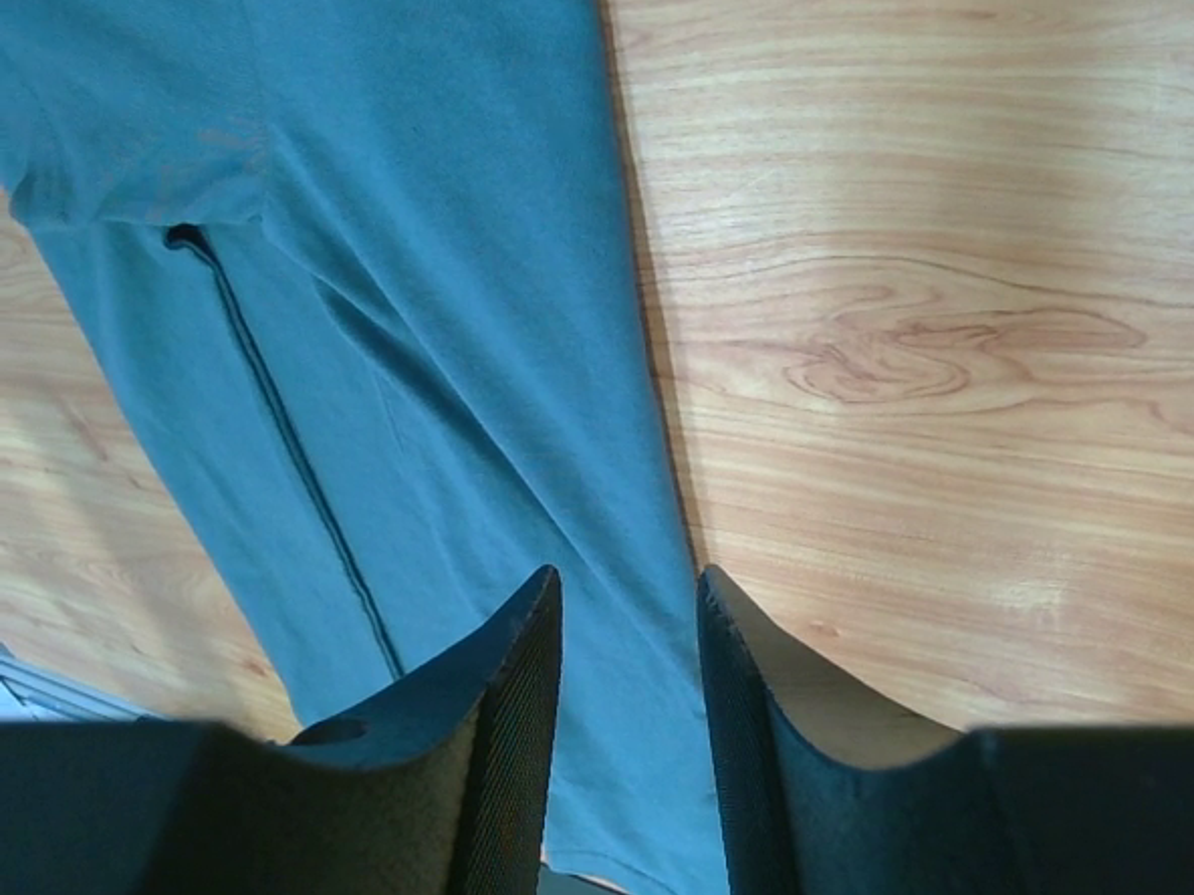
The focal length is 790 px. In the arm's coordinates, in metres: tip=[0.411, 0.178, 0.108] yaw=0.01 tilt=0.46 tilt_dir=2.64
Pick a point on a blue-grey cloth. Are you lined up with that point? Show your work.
Blue-grey cloth: at (325, 218)
Where the gripper would land: (759, 366)
Offset right in the image ≈ -0.127 m
Offset up in the image ≈ 0.029 m
Image right, in the arm's axes = (cos(yaw), sin(yaw)) = (cos(0.01), sin(0.01)) = (1.000, 0.010)
Image up, in the arm's axes = (-sin(yaw), cos(yaw)) = (-0.010, 1.000)
Move = offset right * image right + offset up * image up = -0.127 * (1.000, 0.010) + 0.029 * (-0.010, 1.000) = (-0.127, 0.028) m
Goal = tip + move = (0.411, 0.178) + (-0.127, 0.028) = (0.284, 0.206) m
Distance to move = sqrt((-0.127)^2 + 0.028^2) = 0.130 m
Lined up (within 0.02 m)? 0.130 >= 0.02, so no
